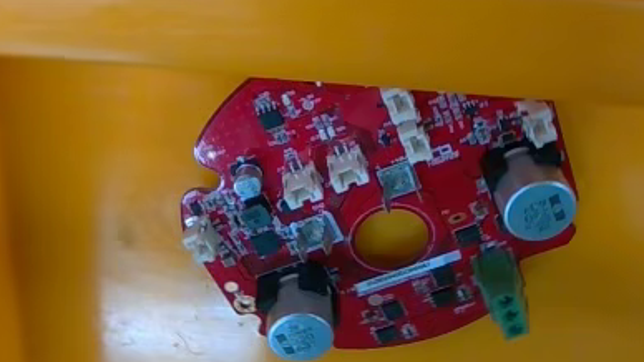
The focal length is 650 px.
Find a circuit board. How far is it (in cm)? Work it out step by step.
Position in the image: (286, 173)
Edge pixels: (183, 204), (574, 233)
Apparent size = sqrt((574 - 183)^2 + (233 - 204)^2) = 392 px
Real size ≈ 9.7 cm
Distance from the camera = focal length * real size / apparent size = 650 * 9.7 / 392 = 16.1 cm
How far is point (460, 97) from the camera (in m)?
0.14
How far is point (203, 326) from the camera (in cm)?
18.3
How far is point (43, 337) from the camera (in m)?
0.19
